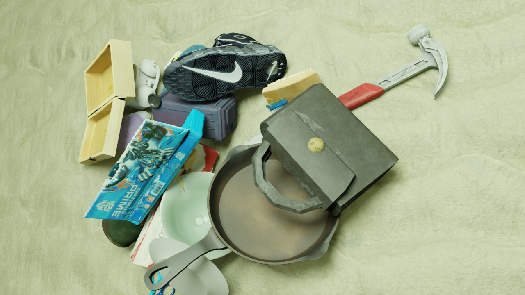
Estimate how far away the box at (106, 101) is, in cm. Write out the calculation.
Opposite edges: (113, 39), (104, 159)
Real span across the view ≈ 28.2 cm
Span in the image = √((113 - 104)² + (159 - 39)²) = 120 px
Focal length ≈ 380 px
Distance = focal length × real span / span in the image = 380 × 28.2 / 120 = 89.3 cm
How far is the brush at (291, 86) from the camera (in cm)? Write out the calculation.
Opposite edges: (265, 98), (318, 75)
Real span across the view ≈ 11.6 cm
Span in the image = √((318 - 265)² + (98 - 75)²) = 58 px
Distance = focal length × real span / span in the image = 380 × 11.6 / 58 = 76.0 cm
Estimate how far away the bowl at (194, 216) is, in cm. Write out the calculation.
Opposite edges: (190, 172), (209, 259)
Real span across the view ≈ 17.5 cm
Span in the image = √((209 - 190)² + (259 - 172)²) = 89 px
Distance = focal length × real span / span in the image = 380 × 17.5 / 89 = 74.7 cm
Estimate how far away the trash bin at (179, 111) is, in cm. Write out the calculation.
Opposite edges: (151, 111), (237, 117)
Real span across the view ≈ 17.7 cm
Span in the image = √((237 - 151)² + (117 - 111)²) = 86 px
Distance = focal length × real span / span in the image = 380 × 17.7 / 86 = 78.2 cm
